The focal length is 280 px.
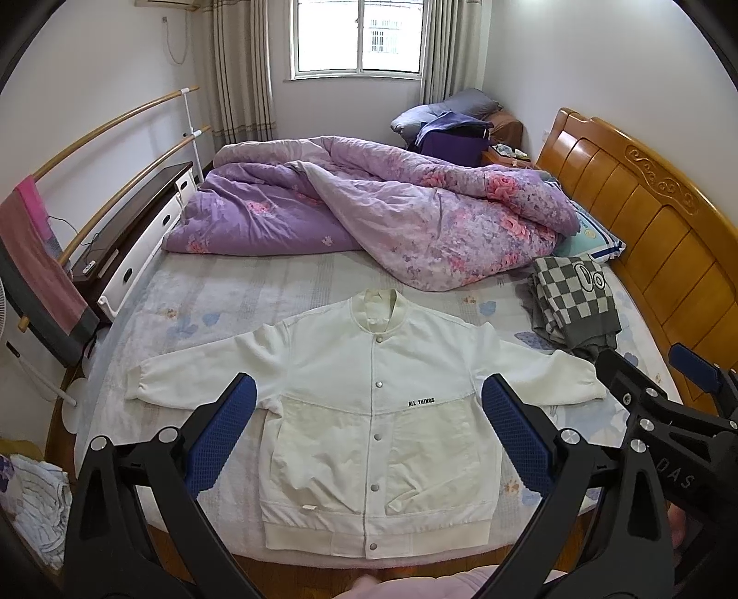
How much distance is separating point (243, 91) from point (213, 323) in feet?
10.371

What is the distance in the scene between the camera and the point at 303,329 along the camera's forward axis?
2.432 ft

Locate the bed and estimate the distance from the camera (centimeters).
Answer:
[222,295], 81.8 centimeters

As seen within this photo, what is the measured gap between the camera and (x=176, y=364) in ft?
2.075

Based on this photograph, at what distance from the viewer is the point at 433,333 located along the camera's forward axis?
2.485ft

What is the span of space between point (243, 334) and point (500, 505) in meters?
0.785

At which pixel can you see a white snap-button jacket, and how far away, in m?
(369, 415), 0.593 m

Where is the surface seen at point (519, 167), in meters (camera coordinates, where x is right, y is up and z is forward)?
(1.119, 0.990, 1.782)

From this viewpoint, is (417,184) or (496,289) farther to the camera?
(417,184)

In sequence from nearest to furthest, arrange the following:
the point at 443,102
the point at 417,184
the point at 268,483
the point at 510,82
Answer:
the point at 268,483 < the point at 417,184 < the point at 510,82 < the point at 443,102

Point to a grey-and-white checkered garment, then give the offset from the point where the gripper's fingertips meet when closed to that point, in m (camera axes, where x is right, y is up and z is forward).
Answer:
[572,300], offset (0.649, 0.026, 0.621)

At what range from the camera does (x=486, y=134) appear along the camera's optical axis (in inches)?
78.47

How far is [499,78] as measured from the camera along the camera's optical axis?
2.102 meters

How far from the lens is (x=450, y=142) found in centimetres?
203.4

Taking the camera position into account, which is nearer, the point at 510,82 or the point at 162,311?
the point at 162,311

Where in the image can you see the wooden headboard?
(646, 217)

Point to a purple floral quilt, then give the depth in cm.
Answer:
[392,217], 91.4 cm

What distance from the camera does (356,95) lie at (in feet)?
8.915

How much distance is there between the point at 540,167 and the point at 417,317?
1629 millimetres

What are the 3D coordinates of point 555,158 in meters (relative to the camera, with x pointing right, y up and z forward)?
(1.210, 0.921, 1.416)

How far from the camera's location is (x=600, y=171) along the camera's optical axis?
1051 mm

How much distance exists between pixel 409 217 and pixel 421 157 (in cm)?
46.1
